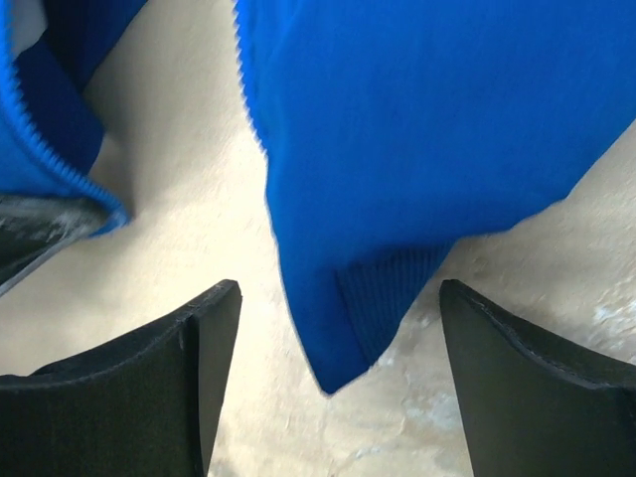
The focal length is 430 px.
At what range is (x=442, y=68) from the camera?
80mm

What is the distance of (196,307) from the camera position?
4.61 inches

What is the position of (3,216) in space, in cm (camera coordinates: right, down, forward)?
(-12.2, -0.9, 17.5)

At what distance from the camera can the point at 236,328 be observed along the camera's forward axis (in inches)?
5.79

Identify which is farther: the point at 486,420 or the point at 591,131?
the point at 486,420

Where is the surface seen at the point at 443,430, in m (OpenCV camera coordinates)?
(0.048, 0.073, 0.160)

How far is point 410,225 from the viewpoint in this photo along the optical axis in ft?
0.304

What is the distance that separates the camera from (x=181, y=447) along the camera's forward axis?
0.098m

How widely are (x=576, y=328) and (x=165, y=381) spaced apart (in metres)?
0.121

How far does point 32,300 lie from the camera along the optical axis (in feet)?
0.862

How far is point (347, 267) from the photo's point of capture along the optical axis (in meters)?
0.099

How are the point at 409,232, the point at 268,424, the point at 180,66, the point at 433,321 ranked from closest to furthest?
the point at 409,232, the point at 433,321, the point at 180,66, the point at 268,424

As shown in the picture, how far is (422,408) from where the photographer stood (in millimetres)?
162

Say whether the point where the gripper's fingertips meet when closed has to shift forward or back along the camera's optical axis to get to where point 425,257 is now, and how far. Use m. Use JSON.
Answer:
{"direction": "back", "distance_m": 0.041}

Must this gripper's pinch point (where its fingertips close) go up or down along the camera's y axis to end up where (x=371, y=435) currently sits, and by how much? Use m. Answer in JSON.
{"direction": "down", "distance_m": 0.064}

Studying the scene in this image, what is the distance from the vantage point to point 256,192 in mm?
174

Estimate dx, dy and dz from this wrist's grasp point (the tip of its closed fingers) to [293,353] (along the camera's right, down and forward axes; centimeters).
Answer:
(-1.8, 3.1, 3.4)

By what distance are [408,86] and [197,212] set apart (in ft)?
0.424

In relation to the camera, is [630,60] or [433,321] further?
[433,321]

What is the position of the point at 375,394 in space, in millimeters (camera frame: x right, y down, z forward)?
(23, 62, 170)

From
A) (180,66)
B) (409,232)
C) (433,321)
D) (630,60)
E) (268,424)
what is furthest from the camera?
(268,424)

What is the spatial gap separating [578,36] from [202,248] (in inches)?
6.29

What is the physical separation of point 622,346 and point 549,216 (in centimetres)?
4.7

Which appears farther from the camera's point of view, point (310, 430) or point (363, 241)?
point (310, 430)

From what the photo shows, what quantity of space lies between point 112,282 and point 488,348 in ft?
0.631

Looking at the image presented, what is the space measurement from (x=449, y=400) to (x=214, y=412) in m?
0.086

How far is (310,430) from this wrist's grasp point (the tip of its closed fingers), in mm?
78
